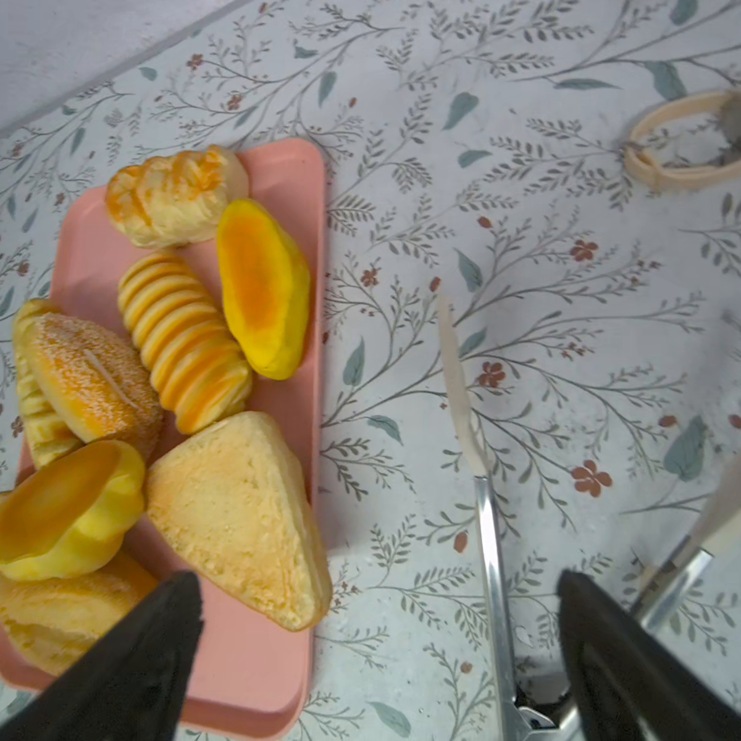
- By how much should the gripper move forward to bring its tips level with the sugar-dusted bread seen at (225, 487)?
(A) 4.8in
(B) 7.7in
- A
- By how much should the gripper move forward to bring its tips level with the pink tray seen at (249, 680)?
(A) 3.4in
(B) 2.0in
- A
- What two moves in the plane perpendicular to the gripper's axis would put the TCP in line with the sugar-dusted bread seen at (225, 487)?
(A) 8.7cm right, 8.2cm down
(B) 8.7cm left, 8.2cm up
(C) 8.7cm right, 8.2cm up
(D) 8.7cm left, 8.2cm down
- D
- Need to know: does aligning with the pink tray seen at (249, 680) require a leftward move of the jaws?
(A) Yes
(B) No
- A
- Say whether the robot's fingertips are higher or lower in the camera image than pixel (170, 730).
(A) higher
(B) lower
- A
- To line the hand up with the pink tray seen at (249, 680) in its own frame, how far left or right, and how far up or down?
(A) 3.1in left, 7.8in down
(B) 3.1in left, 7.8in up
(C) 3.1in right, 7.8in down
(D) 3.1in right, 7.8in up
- A
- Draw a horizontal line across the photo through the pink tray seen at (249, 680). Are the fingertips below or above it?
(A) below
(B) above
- B
